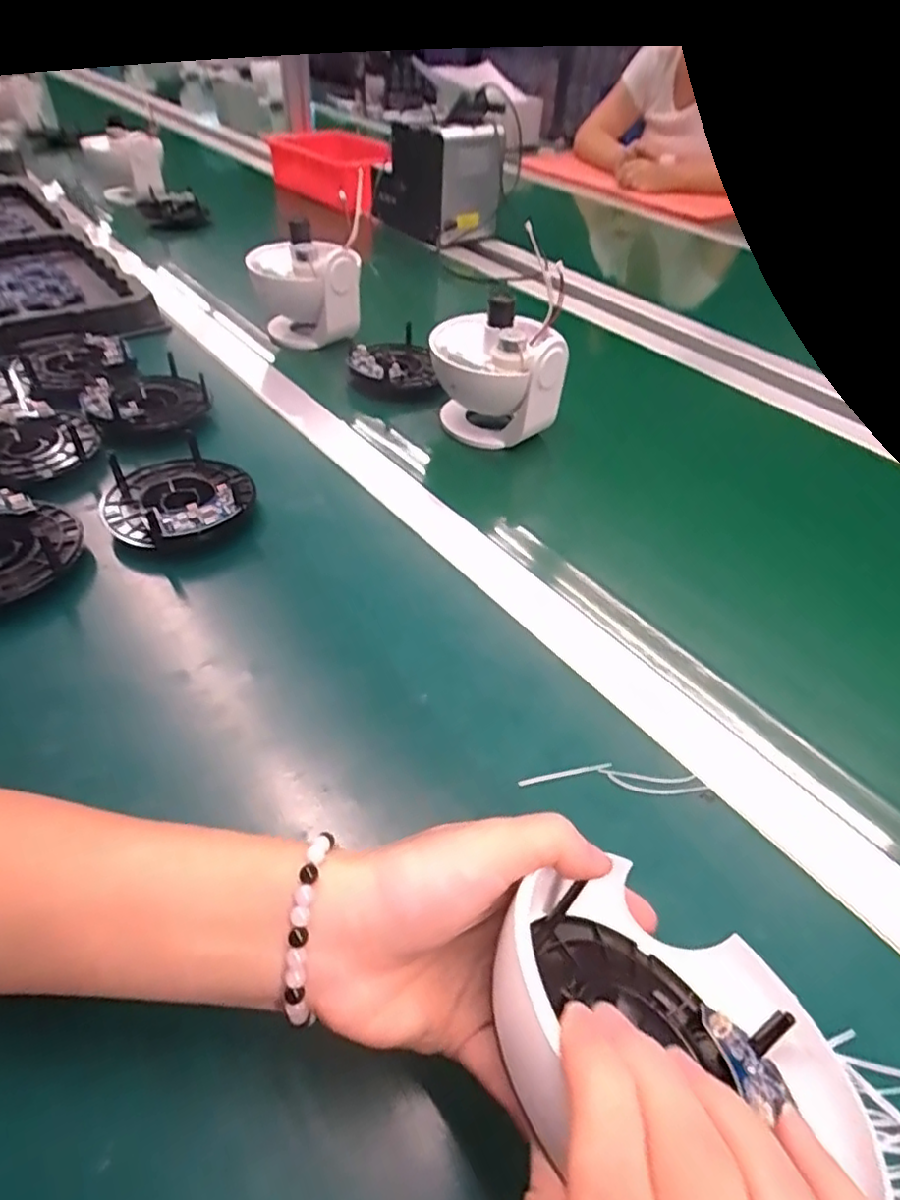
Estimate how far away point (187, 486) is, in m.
0.42
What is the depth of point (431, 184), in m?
0.93
